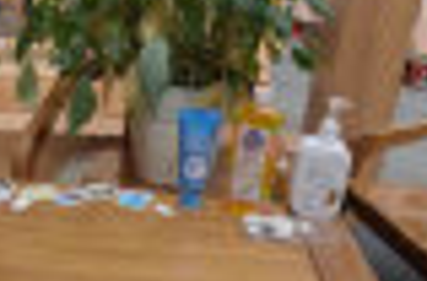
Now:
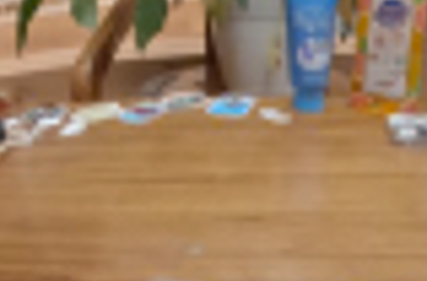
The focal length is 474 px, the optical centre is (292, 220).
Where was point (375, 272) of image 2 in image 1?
out of view
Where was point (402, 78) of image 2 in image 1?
[258, 188]
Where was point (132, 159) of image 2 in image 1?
[63, 233]
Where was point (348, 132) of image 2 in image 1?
[215, 225]
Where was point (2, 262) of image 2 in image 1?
out of view
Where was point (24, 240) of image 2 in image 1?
out of view
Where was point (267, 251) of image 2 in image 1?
out of view
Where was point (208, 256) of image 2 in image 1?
out of view
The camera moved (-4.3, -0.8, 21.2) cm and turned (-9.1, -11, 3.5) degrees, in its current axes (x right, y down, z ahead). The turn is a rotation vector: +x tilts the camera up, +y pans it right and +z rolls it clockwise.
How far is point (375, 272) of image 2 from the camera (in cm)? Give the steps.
Match in image 1: out of view, so can't triangulate
Depth by eye: about 31.9 cm
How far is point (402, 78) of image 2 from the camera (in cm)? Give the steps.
Match in image 1: (258, 188)
Lens distortion: too large to triangulate
Depth by eye: about 51.5 cm
